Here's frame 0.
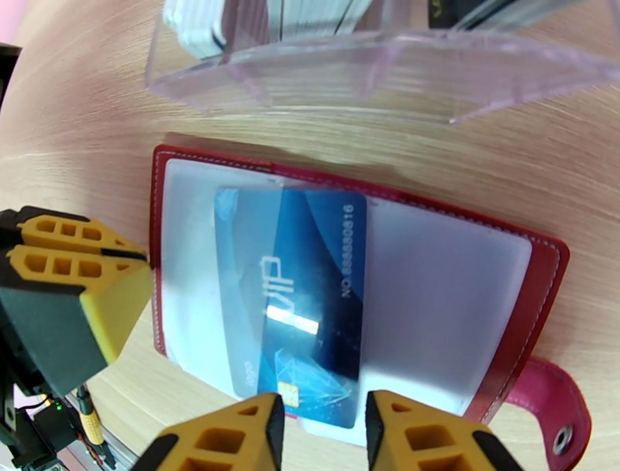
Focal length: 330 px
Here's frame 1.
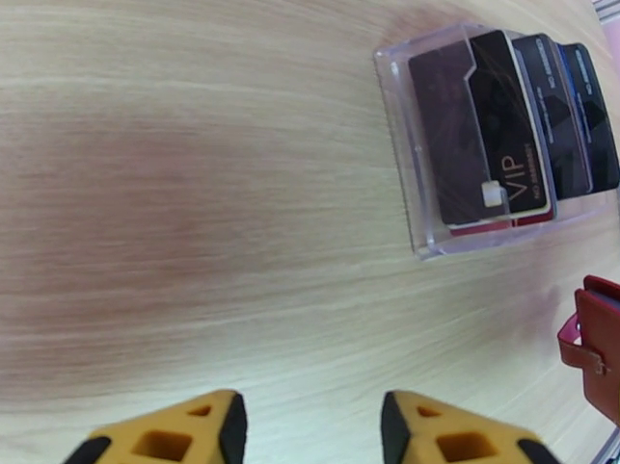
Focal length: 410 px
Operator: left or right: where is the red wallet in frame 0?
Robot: Right.
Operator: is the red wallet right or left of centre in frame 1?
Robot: Right.
